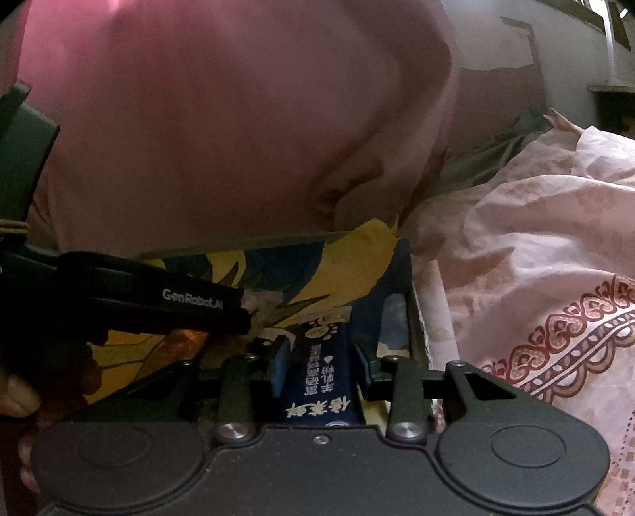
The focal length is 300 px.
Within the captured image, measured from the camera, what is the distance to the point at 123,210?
0.45 m

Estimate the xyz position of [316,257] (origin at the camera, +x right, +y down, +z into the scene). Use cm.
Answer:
(-0.5, -1.7, 32.4)

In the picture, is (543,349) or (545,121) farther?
(545,121)

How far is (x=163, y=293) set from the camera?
4.32 inches

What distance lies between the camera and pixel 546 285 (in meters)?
0.16

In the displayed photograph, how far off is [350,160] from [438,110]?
0.464ft

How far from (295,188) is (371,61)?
0.750 feet

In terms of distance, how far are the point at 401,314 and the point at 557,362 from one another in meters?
0.11

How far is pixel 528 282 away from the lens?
169mm

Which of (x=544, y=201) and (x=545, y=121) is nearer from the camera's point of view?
(x=544, y=201)

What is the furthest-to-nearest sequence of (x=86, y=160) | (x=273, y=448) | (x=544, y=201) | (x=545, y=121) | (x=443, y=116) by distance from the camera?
1. (x=545, y=121)
2. (x=86, y=160)
3. (x=443, y=116)
4. (x=544, y=201)
5. (x=273, y=448)

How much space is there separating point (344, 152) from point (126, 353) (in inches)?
14.50

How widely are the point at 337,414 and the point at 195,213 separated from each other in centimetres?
47.3

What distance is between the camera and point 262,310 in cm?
23.4

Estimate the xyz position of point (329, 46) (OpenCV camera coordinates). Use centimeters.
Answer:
(1.1, -31.0, 31.7)

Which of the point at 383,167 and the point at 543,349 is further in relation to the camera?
the point at 383,167

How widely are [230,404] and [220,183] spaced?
0.45 meters

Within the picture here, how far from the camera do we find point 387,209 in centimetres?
42.7

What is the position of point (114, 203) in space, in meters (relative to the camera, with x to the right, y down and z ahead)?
(-0.379, -0.129, 0.436)

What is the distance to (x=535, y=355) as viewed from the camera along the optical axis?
14.6cm

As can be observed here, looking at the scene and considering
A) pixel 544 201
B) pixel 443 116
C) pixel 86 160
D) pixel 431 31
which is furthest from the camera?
pixel 86 160

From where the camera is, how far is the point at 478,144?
47.3 centimetres

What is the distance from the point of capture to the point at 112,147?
0.41 m
